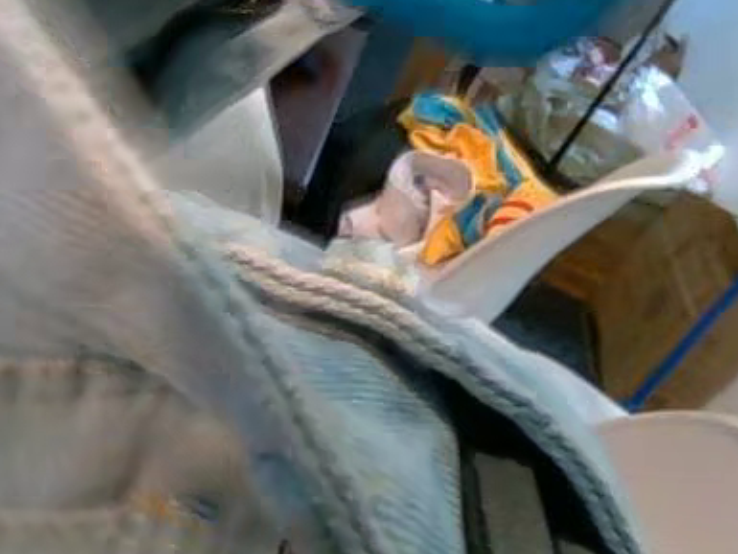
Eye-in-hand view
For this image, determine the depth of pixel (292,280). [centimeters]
I'd say 7 cm.
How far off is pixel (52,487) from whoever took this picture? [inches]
That's 4 in.
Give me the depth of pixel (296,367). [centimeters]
Its depth is about 7 cm.
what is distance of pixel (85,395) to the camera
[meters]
Its depth is about 0.09 m.
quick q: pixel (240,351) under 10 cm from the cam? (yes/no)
Yes.
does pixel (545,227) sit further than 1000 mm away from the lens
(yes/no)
No.
